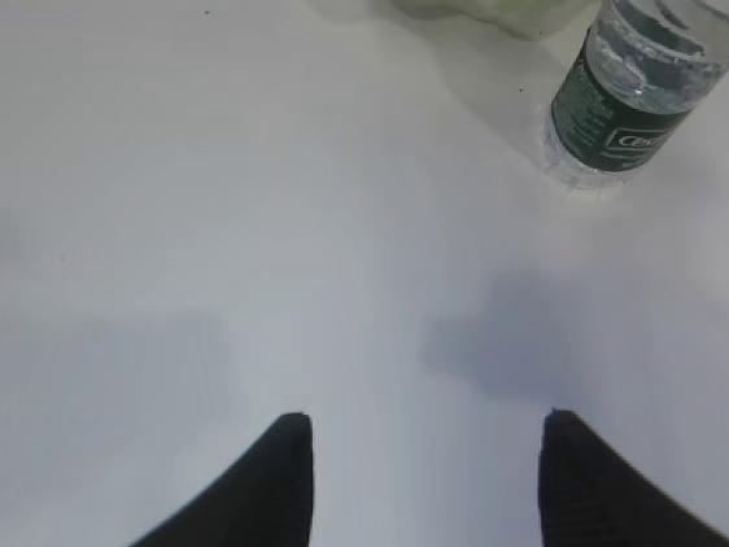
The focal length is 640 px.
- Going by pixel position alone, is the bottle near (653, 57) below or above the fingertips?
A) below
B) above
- B
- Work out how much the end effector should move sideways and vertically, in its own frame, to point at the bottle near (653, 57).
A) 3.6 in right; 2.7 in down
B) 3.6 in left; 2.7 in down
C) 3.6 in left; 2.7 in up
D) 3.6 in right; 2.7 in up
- D
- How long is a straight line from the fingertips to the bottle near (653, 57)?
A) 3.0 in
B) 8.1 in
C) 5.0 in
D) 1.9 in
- B
